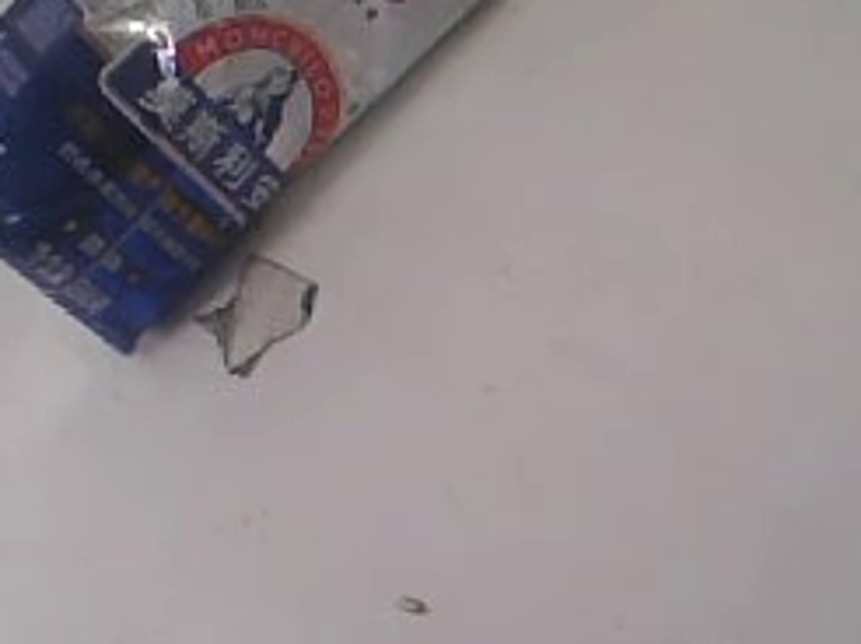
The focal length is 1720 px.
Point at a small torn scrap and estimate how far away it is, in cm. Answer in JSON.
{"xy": [274, 306], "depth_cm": 30.3}
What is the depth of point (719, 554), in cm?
23.6
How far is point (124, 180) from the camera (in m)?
0.286
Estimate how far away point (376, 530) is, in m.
0.268
